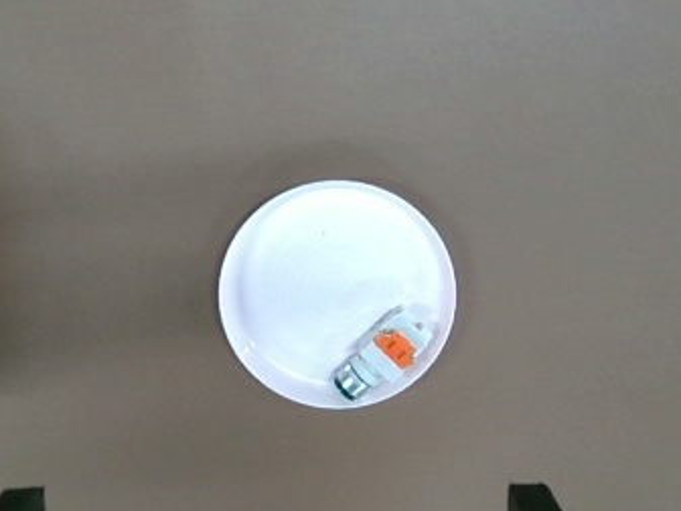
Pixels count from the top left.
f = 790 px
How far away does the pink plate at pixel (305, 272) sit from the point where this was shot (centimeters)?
62.4 cm
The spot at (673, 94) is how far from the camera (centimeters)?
59.2 cm
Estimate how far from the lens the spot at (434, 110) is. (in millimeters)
595 mm
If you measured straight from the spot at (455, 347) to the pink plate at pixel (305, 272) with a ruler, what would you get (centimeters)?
13.6 cm
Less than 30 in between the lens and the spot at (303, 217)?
Yes
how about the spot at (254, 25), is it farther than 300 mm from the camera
Yes
